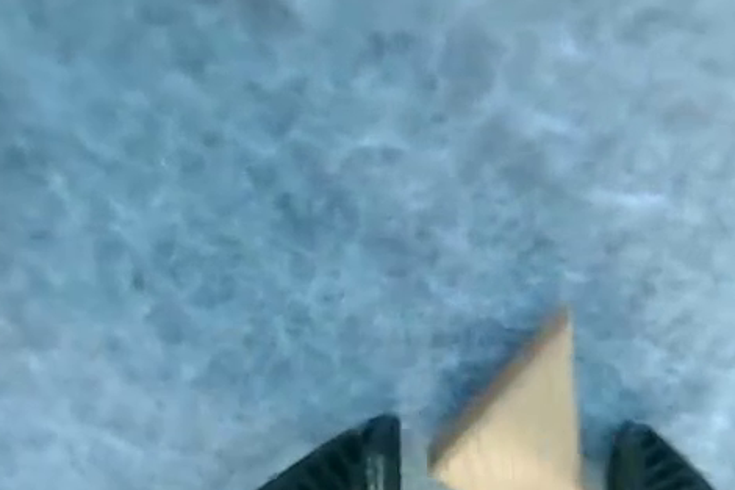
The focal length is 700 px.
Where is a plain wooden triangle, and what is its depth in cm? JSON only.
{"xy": [524, 426], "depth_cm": 10.7}
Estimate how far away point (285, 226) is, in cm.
10.0
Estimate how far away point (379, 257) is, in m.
0.102
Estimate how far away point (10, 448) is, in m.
0.123
